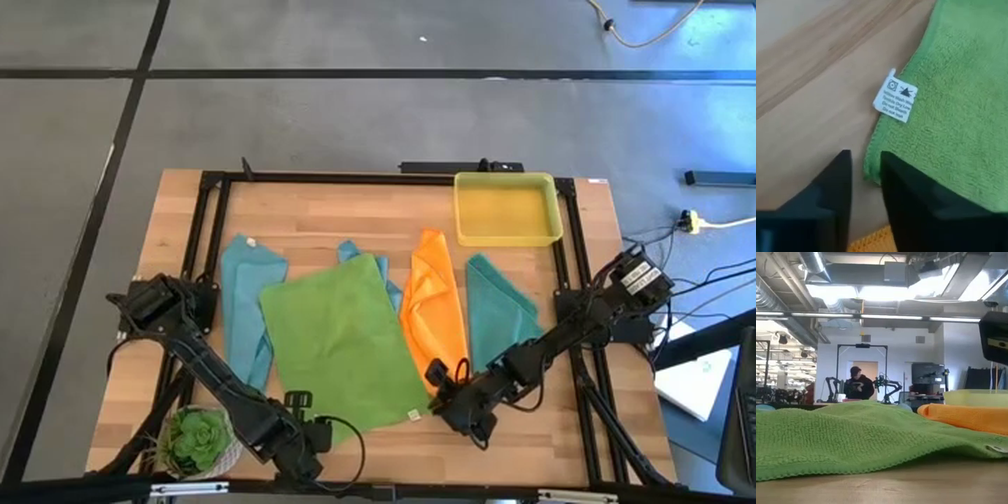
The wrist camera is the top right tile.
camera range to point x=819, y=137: 0.107 m
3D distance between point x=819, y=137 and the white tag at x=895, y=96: 0.046 m
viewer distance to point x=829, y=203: 0.066 m
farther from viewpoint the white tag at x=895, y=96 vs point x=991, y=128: Point x=991, y=128
